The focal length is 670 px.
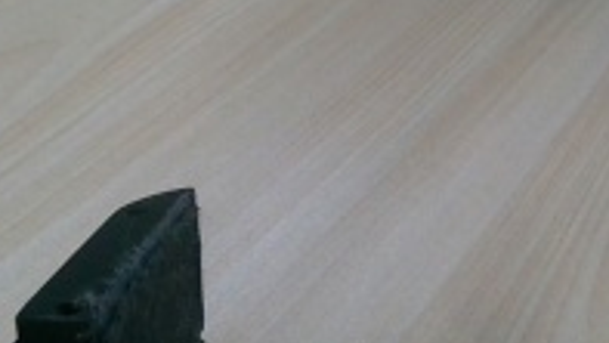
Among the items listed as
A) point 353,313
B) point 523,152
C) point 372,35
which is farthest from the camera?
point 372,35

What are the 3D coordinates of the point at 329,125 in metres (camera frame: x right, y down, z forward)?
(0.007, -0.013, 0.188)

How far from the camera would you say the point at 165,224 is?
0.09 m

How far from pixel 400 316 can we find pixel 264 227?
40 mm

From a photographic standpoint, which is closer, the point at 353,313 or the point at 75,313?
the point at 75,313

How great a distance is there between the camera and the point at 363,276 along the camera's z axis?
6.27 inches

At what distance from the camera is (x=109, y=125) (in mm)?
184

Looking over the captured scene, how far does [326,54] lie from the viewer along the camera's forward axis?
205 millimetres

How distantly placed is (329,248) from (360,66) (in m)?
0.07

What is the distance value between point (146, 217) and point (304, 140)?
9.8 centimetres

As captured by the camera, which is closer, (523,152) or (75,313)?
(75,313)

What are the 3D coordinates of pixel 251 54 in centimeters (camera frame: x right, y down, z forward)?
(-1.5, -3.5, 20.3)

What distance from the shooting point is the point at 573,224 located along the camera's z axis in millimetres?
171

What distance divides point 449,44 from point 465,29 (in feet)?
0.03

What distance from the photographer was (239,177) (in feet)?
0.57

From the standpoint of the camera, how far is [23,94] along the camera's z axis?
0.19m

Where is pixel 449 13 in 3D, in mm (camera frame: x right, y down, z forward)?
(48, -52, 220)

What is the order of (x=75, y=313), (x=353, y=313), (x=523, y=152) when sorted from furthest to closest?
(x=523, y=152)
(x=353, y=313)
(x=75, y=313)

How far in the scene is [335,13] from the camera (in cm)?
21.7

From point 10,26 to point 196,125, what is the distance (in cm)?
6.7

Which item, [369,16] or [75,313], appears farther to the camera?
[369,16]

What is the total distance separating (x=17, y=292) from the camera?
0.502 ft

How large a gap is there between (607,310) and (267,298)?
0.269 ft
